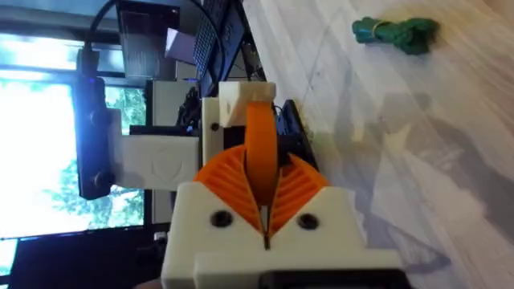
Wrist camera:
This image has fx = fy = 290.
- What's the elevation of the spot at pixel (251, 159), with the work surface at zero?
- The spot at pixel (251, 159) is 195 millimeters above the work surface.
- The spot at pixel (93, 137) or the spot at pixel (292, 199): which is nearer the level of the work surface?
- The one that's lower is the spot at pixel (292, 199).
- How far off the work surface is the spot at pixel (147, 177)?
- The spot at pixel (147, 177) is 246 millimeters above the work surface.
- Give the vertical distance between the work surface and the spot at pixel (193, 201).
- Measured up from the work surface, the spot at pixel (193, 201) is at 227 millimeters.
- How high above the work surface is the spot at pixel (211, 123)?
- Relative to the work surface, the height of the spot at pixel (211, 123) is 191 millimeters.
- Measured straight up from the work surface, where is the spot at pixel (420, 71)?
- Measured up from the work surface, the spot at pixel (420, 71) is at 0 millimeters.
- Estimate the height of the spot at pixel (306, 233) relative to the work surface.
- Relative to the work surface, the height of the spot at pixel (306, 233) is 193 millimeters.
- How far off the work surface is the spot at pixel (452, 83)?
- Measured up from the work surface, the spot at pixel (452, 83) is at 0 millimeters.
